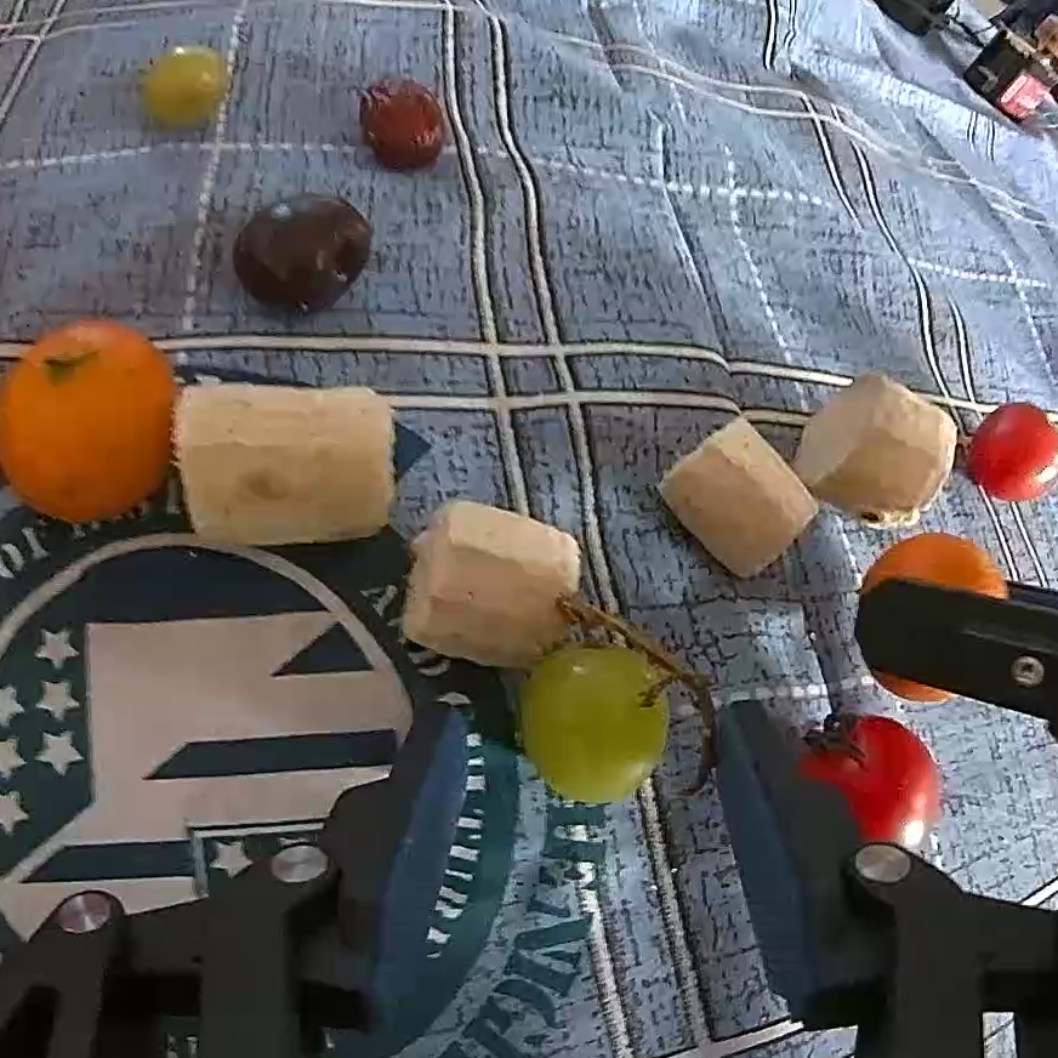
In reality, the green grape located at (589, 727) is 24 mm wide.
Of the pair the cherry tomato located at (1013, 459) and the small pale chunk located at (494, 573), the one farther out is the cherry tomato.
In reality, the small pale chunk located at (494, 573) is 25 mm wide.
